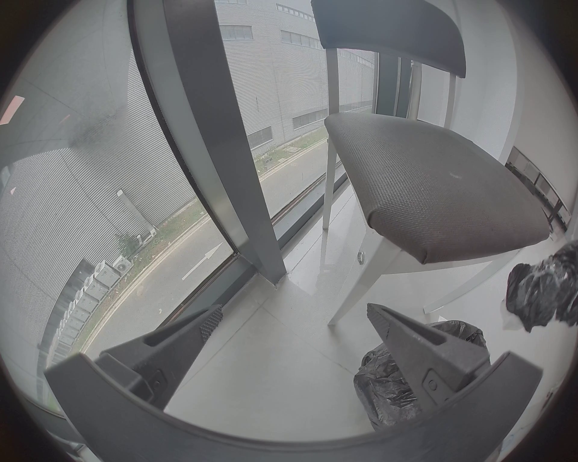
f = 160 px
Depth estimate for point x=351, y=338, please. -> The camera is 37.6 cm from point x=351, y=338.
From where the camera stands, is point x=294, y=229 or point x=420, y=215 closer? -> Point x=420, y=215 is nearer the lens.
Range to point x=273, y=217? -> Maybe 62.2 cm.
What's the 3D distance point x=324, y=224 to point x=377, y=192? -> 53.3 cm or so.
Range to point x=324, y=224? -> Roughly 62.4 cm.
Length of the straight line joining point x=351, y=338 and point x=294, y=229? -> roughly 42.4 cm
